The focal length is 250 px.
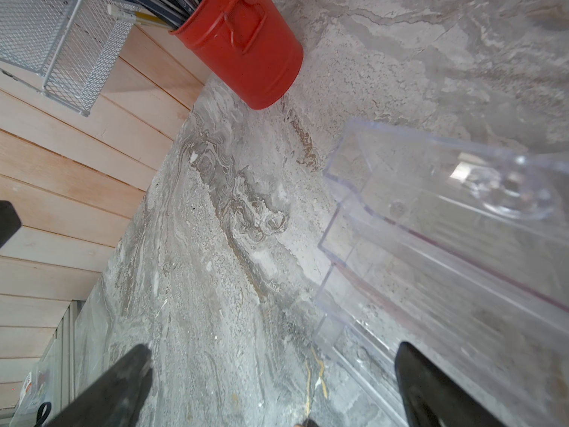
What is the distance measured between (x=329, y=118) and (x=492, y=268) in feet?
0.532

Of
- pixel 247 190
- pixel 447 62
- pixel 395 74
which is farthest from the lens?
pixel 247 190

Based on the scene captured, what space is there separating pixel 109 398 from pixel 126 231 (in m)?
0.449

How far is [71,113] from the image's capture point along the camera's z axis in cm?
38.0

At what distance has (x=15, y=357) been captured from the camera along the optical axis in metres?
0.494

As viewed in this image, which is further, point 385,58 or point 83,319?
point 83,319

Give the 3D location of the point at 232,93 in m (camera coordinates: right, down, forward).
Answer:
(-0.077, -0.163, 0.365)

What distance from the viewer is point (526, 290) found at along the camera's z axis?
12.5 centimetres

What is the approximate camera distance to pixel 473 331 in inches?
5.19

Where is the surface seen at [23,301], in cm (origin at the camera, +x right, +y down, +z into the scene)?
(-50.2, 15.8, 46.0)

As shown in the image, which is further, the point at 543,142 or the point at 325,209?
the point at 325,209

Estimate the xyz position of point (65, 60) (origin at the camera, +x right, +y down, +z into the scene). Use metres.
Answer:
(-0.267, -0.173, 0.294)

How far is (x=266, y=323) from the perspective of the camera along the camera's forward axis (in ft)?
0.684

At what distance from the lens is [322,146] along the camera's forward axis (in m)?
0.231

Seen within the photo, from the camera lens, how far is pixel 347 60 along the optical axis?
0.244 metres

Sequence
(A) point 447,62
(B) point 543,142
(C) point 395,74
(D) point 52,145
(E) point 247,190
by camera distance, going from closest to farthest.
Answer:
1. (B) point 543,142
2. (A) point 447,62
3. (C) point 395,74
4. (E) point 247,190
5. (D) point 52,145

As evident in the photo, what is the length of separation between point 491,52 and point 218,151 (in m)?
0.283

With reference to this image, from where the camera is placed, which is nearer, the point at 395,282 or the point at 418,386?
the point at 418,386

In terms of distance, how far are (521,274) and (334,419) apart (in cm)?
12.8

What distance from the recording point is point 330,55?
261mm

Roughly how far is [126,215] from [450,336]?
1.776 feet

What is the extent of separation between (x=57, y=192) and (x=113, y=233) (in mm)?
116

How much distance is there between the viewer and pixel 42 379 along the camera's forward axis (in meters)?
0.476
